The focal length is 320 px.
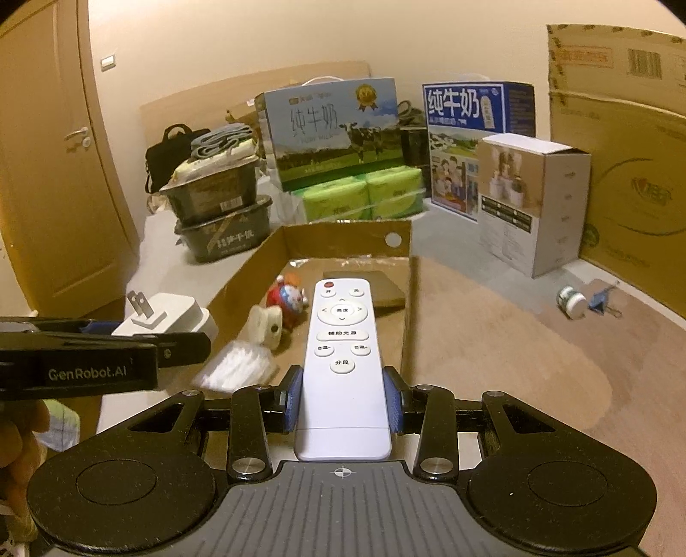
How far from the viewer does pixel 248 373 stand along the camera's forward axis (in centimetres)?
29.2

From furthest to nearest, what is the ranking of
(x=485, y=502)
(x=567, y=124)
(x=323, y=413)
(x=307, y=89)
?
(x=307, y=89) → (x=567, y=124) → (x=323, y=413) → (x=485, y=502)

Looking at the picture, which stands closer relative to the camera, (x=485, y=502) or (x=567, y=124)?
(x=485, y=502)

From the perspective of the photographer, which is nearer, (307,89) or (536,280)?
(536,280)

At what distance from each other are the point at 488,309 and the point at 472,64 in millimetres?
1256

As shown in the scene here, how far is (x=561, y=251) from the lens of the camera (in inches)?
15.71

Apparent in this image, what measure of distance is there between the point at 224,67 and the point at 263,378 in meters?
1.663

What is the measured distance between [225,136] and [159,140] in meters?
0.507

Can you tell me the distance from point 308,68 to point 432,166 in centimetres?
130.3

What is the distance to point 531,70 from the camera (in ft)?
2.622

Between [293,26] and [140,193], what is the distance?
1238mm

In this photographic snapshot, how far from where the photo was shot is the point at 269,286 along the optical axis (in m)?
0.466

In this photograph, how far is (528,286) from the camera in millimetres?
386

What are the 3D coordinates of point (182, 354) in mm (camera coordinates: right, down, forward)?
(-82, 30, 148)

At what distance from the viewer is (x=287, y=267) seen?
51.0cm

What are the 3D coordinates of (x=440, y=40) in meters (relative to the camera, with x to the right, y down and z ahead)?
(0.455, -1.183, 1.076)

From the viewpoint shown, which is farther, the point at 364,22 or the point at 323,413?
the point at 364,22

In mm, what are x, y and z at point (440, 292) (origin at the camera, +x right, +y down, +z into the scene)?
(127, -5, 406)

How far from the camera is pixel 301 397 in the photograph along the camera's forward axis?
124 mm

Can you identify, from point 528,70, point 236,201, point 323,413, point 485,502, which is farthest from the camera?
point 528,70

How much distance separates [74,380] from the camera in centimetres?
8.7

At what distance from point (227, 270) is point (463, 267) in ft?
1.307

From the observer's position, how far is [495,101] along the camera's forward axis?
1.346ft
